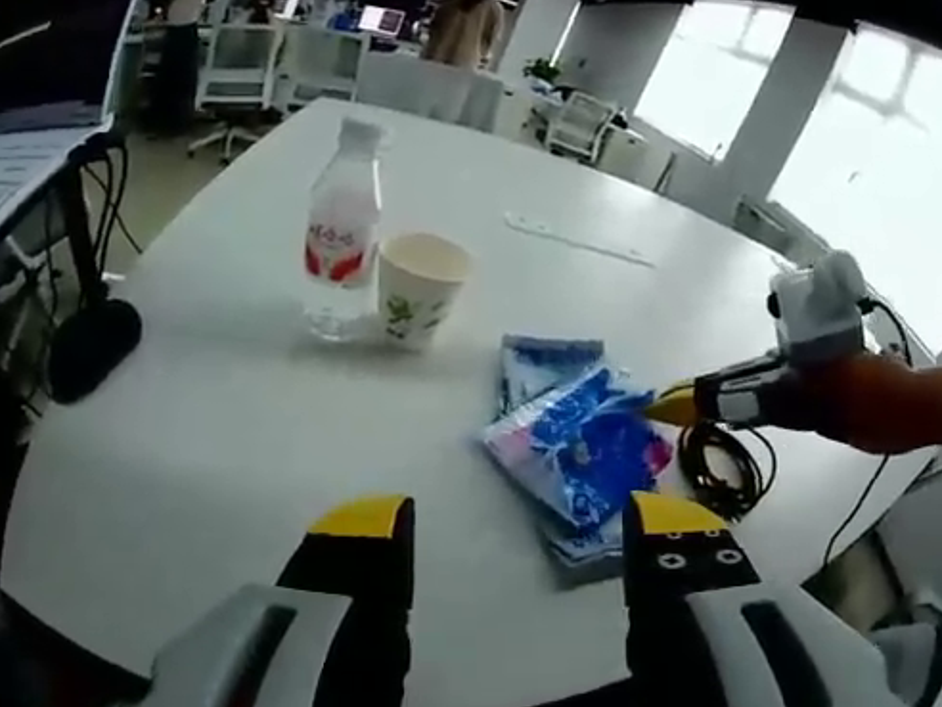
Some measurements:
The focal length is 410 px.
Question: If a strip of tape covers one side edge of the picture far enough to hide the paper cup but not the small blue packet at pixel <581, 449>, which edge is it on: left or right?
Answer: left

Question: If you traced a finger across the picture starting from its right side, would it hit the paper cup after the small blue packet at pixel <581, 449>?
Answer: yes

